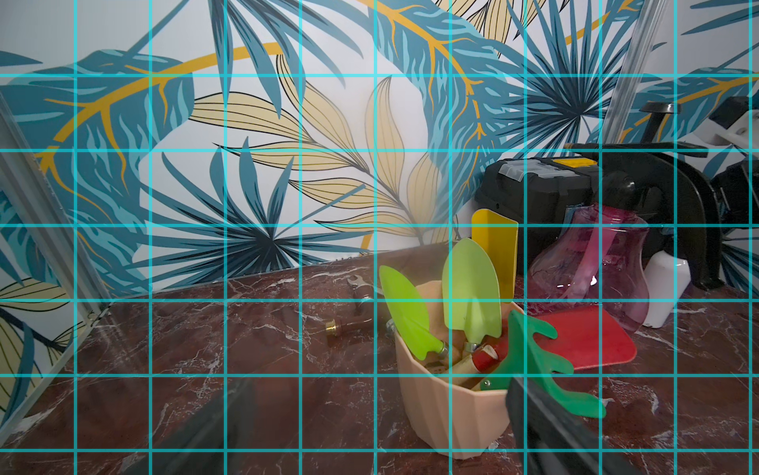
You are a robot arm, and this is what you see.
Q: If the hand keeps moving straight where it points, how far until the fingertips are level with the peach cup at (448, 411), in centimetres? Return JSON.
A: {"result_cm": 7.3}
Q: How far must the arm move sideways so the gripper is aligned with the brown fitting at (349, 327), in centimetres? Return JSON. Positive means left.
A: {"left_cm": 4.4}
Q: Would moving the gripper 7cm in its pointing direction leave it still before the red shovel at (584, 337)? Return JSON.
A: {"result": true}
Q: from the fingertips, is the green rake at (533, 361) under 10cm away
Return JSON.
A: {"result": false}
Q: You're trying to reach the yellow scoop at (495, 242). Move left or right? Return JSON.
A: {"result": "right"}
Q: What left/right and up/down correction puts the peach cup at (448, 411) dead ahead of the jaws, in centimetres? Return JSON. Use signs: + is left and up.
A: {"left_cm": -5.8, "up_cm": -13.3}
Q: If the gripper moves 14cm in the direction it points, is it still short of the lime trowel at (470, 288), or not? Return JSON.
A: {"result": true}
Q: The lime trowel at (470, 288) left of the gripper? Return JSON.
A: {"result": false}
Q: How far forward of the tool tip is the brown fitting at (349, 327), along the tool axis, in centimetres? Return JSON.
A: {"result_cm": 23.7}
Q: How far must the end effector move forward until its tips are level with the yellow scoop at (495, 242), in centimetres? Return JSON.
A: {"result_cm": 18.5}
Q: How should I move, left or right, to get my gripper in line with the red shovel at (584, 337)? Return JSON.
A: {"result": "right"}
